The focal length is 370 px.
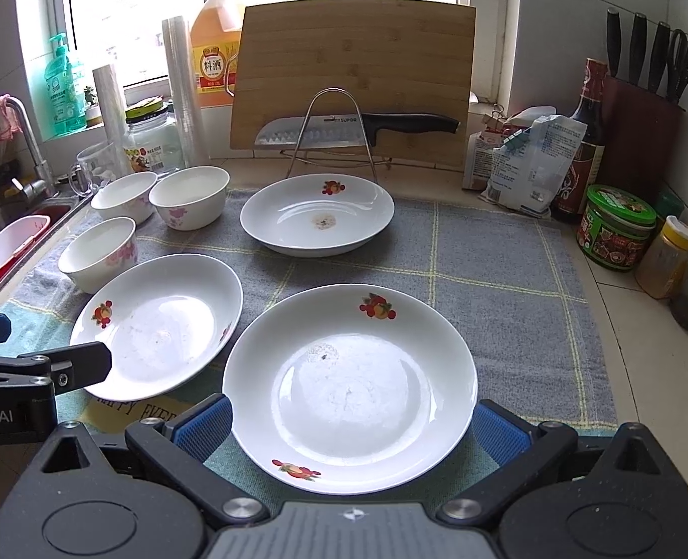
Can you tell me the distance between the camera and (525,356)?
0.299 m

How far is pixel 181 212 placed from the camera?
0.424 meters

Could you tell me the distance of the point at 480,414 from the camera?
0.116 m

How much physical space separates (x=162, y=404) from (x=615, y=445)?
11.81 inches

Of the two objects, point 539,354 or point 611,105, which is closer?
point 539,354

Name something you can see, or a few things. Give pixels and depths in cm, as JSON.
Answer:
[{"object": "desk", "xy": [642, 351], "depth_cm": 29.5}]

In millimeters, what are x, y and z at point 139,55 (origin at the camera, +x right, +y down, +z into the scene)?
(-495, -556, 694)

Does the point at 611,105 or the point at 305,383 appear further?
the point at 611,105

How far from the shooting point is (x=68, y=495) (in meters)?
0.045

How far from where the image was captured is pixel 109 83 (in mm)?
529

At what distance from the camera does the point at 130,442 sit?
7.3 centimetres

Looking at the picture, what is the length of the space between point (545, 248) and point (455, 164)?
17.0 cm

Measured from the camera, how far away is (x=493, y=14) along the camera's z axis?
48.7 centimetres

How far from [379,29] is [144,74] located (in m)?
0.618

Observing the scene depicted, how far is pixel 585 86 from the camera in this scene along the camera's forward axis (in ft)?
1.210

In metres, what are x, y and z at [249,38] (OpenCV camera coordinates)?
(-0.149, -0.382, 0.489)

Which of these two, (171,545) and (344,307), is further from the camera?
(344,307)

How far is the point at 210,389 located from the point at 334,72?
44.6 cm
